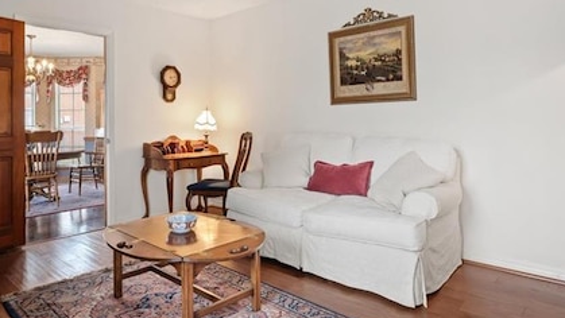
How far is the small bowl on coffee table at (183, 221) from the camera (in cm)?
245.9
